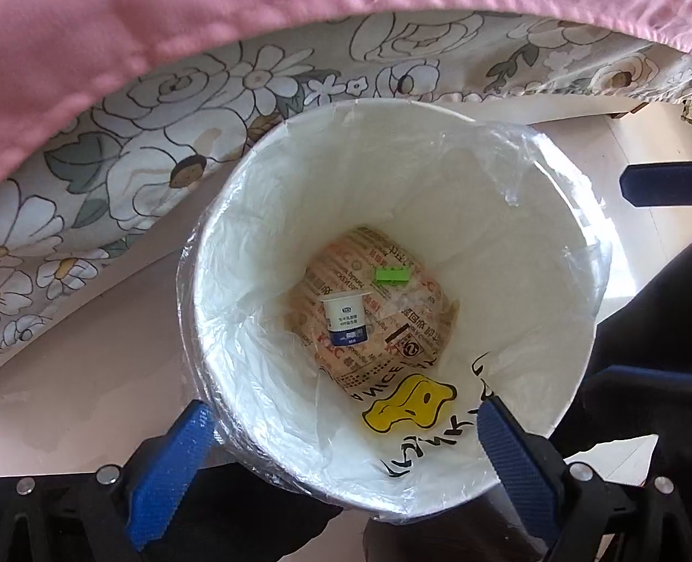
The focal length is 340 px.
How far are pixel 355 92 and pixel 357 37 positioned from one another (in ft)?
0.21

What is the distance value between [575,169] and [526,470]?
0.17 meters

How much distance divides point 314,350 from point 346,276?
0.11 metres

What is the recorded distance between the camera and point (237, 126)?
0.17m

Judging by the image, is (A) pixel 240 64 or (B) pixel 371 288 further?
(B) pixel 371 288

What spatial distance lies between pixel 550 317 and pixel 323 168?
0.20 meters

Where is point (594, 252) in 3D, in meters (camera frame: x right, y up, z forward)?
(0.138, 0.019, 0.150)

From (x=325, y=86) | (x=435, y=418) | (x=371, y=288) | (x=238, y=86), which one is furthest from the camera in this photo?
(x=371, y=288)

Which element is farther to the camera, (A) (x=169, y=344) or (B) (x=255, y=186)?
(A) (x=169, y=344)

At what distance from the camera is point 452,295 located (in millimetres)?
399

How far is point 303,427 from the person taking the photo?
0.647ft

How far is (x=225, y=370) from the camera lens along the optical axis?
16.6 centimetres

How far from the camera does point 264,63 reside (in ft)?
0.41

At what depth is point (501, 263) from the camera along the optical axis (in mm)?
267

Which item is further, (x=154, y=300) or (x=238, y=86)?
(x=154, y=300)

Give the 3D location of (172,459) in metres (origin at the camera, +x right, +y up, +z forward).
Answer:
(-0.049, -0.049, 0.076)

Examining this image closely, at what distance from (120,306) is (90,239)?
0.39 meters

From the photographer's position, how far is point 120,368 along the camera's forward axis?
17.65 inches

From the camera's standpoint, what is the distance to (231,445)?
0.15 meters

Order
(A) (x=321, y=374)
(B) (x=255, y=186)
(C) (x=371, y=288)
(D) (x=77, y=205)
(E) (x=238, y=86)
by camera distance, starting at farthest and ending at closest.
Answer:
(C) (x=371, y=288), (A) (x=321, y=374), (B) (x=255, y=186), (E) (x=238, y=86), (D) (x=77, y=205)

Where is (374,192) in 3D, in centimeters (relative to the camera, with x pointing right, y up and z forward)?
(2.7, 8.4, 31.2)

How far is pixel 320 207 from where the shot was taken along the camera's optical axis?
30.8 centimetres

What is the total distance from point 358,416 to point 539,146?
0.842ft
